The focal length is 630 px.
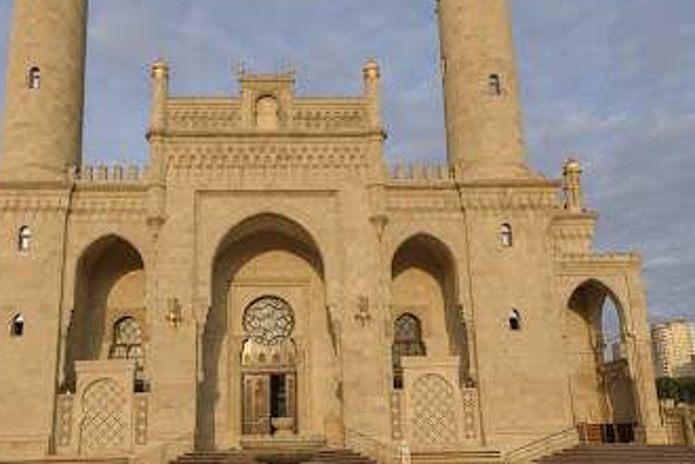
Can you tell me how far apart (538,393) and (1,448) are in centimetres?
1836

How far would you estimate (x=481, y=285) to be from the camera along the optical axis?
76.7 feet

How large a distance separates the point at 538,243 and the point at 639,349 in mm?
5976

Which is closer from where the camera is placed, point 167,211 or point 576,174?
point 167,211

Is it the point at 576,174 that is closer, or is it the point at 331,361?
the point at 331,361

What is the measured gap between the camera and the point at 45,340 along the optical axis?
20406mm

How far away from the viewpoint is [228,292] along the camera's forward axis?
79.7 ft

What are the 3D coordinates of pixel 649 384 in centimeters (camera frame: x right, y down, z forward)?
(1128, 586, 2479)

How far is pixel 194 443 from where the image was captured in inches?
803

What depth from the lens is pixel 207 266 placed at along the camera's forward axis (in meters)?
21.9

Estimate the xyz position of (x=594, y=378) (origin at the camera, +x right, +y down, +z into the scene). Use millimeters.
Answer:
(10491, 6377, 27934)

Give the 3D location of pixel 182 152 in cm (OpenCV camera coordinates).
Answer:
(-613, -287, 2287)

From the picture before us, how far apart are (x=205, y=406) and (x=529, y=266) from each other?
12939mm

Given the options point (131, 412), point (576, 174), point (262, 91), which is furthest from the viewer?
point (576, 174)

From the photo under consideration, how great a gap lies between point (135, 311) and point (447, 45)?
16.9 metres

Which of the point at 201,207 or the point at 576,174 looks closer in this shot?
the point at 201,207

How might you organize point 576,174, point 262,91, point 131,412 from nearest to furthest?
point 131,412, point 262,91, point 576,174

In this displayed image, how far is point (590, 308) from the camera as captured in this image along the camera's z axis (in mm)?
28933

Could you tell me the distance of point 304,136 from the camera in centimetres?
2356

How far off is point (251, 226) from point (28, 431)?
10682 millimetres

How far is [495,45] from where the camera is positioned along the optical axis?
87.6 ft

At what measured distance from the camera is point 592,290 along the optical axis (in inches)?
1126

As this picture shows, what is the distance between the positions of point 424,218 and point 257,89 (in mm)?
8293
